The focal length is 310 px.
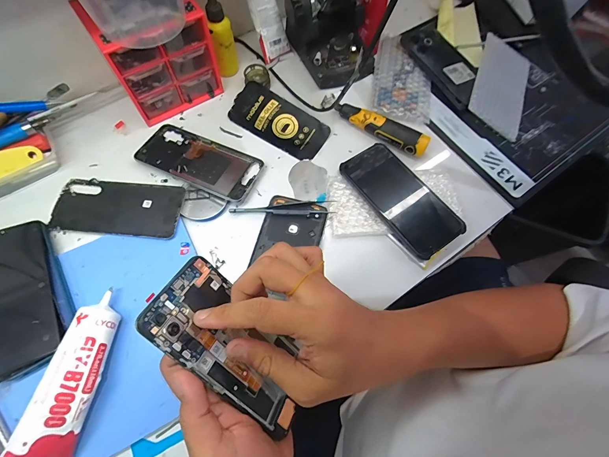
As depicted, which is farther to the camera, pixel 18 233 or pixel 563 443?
pixel 18 233

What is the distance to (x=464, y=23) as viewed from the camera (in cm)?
60.2

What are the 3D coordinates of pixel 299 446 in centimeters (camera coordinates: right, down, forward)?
(-0.6, 28.9, 40.7)

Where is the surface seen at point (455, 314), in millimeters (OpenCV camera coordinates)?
(149, 85, 302)

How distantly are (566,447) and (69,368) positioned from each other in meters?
0.398

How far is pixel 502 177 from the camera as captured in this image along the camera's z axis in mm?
436

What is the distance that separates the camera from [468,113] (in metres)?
0.463

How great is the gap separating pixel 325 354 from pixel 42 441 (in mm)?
257

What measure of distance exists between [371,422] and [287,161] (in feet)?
1.122

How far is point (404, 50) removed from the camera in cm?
51.7

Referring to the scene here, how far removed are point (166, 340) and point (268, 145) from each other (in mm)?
303

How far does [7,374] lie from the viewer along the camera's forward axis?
0.297 metres

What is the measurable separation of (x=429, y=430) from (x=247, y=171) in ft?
1.164

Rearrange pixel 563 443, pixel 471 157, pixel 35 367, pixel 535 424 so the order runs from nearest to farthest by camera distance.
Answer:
1. pixel 563 443
2. pixel 535 424
3. pixel 35 367
4. pixel 471 157

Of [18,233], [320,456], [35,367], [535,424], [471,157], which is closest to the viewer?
[535,424]

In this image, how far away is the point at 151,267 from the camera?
356 millimetres

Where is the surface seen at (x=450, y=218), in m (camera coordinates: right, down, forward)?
(0.184, -0.013, 0.387)

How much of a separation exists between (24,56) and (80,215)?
22.4cm

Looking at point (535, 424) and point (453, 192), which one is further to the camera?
point (453, 192)

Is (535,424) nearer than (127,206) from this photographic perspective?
Yes

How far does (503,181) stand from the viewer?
0.434 m

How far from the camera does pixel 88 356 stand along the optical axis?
11.26 inches

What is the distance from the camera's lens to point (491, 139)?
1.501 feet
